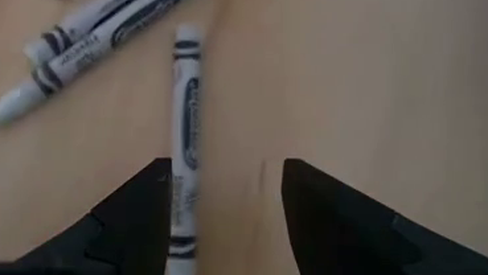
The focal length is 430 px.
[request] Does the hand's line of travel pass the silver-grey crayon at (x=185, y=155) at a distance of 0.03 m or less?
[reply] Yes.
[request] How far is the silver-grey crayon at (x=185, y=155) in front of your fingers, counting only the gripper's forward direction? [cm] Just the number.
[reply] 2.5
